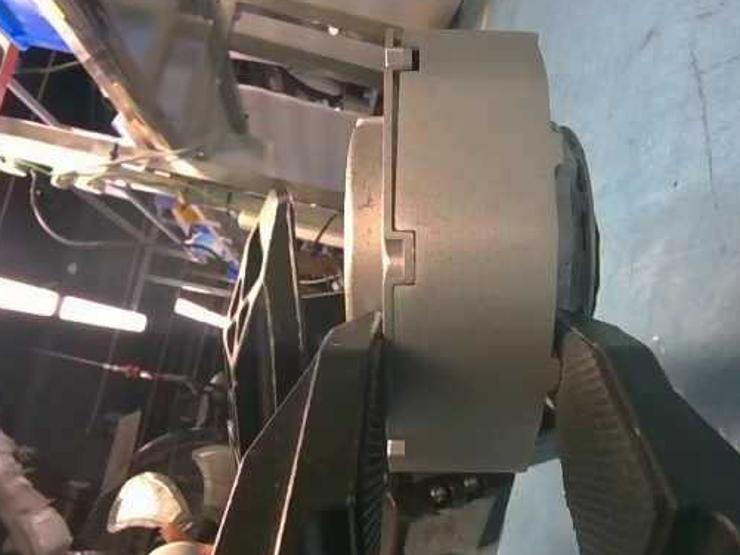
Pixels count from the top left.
Operator: For this photo, is the motor housing seen at (464, 220) or point (34, 171) closer to the camera?
Robot: the motor housing seen at (464, 220)
Operator: For this photo, is point (658, 403) or point (412, 439) closer to the camera?
Robot: point (658, 403)
Operator: For this photo, is point (567, 260) or point (338, 419) closer to the camera?
Robot: point (338, 419)
Operator: What's the distance between the motor housing seen at (464, 220) and point (567, 260)? A rough figure will do.
Robot: around 2 centimeters
Operator: camera to point (420, 90) distance pls
A rough figure will do.
Robot: around 9 centimeters
Operator: What is the distance between the camera and point (324, 378)? A rough figure will do.
Robot: around 8 centimeters
Operator: Now find how far point (658, 403) is from point (420, 90). A rough figure will do.
Robot: around 6 centimeters
Operator: What's the as-the-crow-flies distance from point (412, 439) to point (34, 171)? A rough figure will do.
Robot: around 87 centimeters
